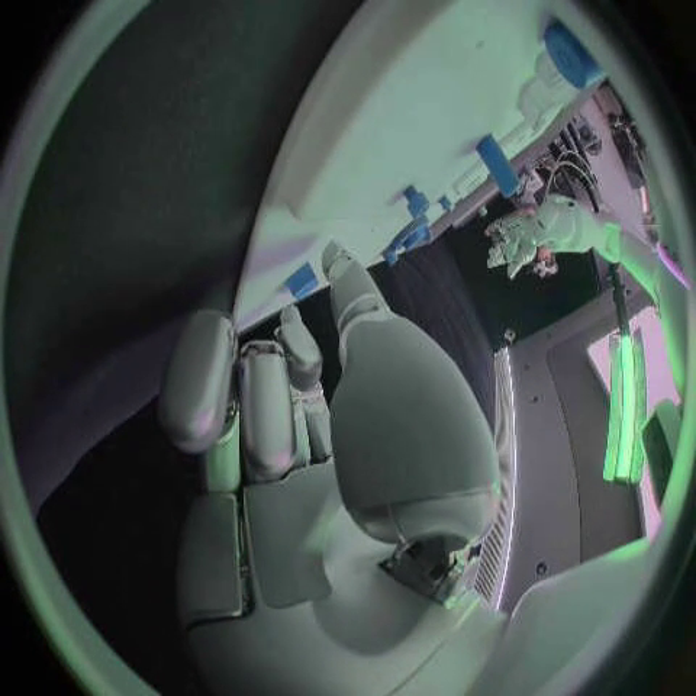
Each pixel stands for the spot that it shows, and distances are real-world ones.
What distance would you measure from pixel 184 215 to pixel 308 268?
0.331 feet

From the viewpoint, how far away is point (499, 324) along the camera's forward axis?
2.229 m

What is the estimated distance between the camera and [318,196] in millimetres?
60

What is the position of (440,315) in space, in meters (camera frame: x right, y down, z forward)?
(0.750, -0.199, 1.392)

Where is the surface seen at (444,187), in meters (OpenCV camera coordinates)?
(0.117, -0.148, 0.179)

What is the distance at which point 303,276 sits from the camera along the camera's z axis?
0.469ft

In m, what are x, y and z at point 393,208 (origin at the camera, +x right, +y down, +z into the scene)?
(0.034, -0.074, 0.115)

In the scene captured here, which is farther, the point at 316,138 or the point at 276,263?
the point at 276,263

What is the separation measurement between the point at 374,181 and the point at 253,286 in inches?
3.45

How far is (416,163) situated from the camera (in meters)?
0.077

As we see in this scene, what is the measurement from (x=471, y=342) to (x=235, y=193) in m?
2.140

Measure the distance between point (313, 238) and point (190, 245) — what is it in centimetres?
7.5

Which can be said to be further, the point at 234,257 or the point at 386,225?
the point at 386,225

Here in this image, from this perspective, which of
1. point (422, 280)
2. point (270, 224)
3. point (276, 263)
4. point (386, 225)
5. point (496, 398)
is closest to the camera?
point (270, 224)

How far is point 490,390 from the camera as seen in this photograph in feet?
5.719

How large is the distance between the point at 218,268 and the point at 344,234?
0.094 m

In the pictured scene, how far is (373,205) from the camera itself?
94 millimetres

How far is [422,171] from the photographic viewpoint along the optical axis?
0.298ft

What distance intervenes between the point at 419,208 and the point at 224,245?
10.5cm

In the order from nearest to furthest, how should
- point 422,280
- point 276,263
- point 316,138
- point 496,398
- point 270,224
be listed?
point 316,138 → point 270,224 → point 276,263 → point 422,280 → point 496,398

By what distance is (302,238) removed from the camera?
0.108 m

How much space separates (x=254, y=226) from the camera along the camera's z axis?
0.255 feet

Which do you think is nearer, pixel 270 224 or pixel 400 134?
pixel 400 134
